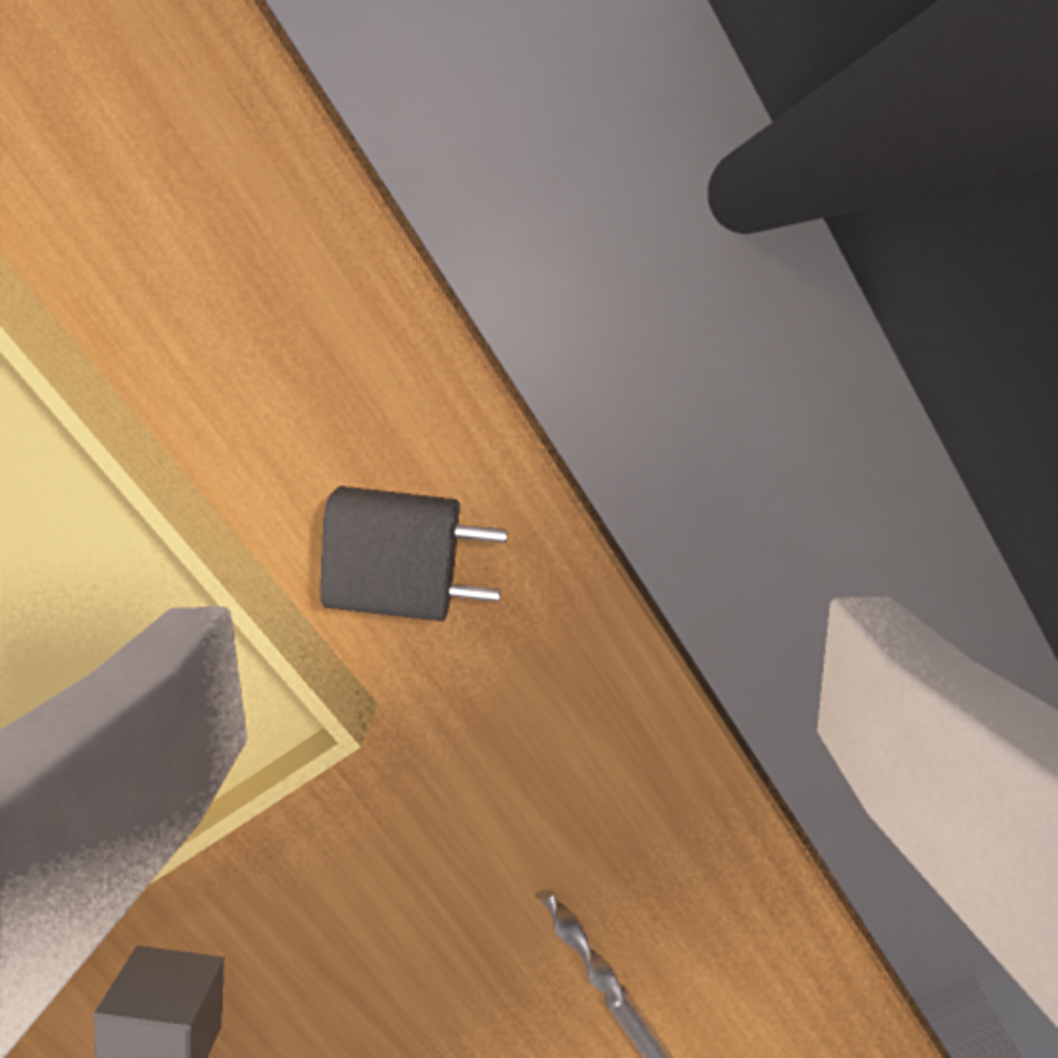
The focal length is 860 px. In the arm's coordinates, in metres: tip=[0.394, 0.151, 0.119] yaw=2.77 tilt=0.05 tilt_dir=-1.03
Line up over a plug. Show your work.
Plug: at (395, 554)
Going straight down, the gripper lands at: (546, 474)
Offset right in the picture ≈ -0.042 m
Offset up in the picture ≈ -0.018 m
Picture right, in the arm's axes = (cos(yaw), sin(yaw)) = (cos(2.77), sin(2.77)) = (-0.932, 0.363)
Picture up, in the arm's axes = (-sin(yaw), cos(yaw)) = (-0.363, -0.932)
Move = offset right × picture right + offset up × picture up = -0.042 × (-0.932, 0.363) + (-0.018) × (-0.363, -0.932) = (0.046, 0.002) m
Goal = tip + move = (0.394, 0.151) + (0.046, 0.002) = (0.440, 0.153) m
Distance to move = √(0.046² + 0.002²) = 0.046 m
Already lined up (within 0.02 m)? 0.046 ≥ 0.02, so no
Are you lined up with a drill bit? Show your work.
Drill bit: at (605, 981)
Going straight down, the gripper lands at: (546, 474)
Offset right in the picture ≈ 0.020 m
Offset up in the picture ≈ -0.183 m
Picture right, in the arm's axes = (cos(yaw), sin(yaw)) = (cos(2.77), sin(2.77)) = (-0.932, 0.363)
Picture up, in the arm's axes = (-sin(yaw), cos(yaw)) = (-0.363, -0.932)
Move = offset right × picture right + offset up × picture up = 0.020 × (-0.932, 0.363) + (-0.183) × (-0.363, -0.932) = (0.048, 0.178) m
Goal = tip + move = (0.394, 0.151) + (0.048, 0.178) = (0.442, 0.329) m
Distance to move = √(0.048² + 0.178²) = 0.184 m
Lined up (within 0.02 m)? 0.184 ≥ 0.02, so no
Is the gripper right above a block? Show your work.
Block: at (161, 1006)
Going straight down, the gripper lands at: (546, 474)
Offset right in the picture ≈ -0.132 m
Offset up in the picture ≈ -0.179 m
Picture right, in the arm's axes = (cos(yaw), sin(yaw)) = (cos(2.77), sin(2.77)) = (-0.932, 0.363)
Picture up, in the arm's axes = (-sin(yaw), cos(yaw)) = (-0.363, -0.932)
Move = offset right × picture right + offset up × picture up = -0.132 × (-0.932, 0.363) + (-0.179) × (-0.363, -0.932) = (0.188, 0.119) m
Goal = tip + move = (0.394, 0.151) + (0.188, 0.119) = (0.582, 0.270) m
Distance to move = √(0.188² + 0.119²) = 0.222 m
Lined up (within 0.02 m)? 0.222 ≥ 0.02, so no
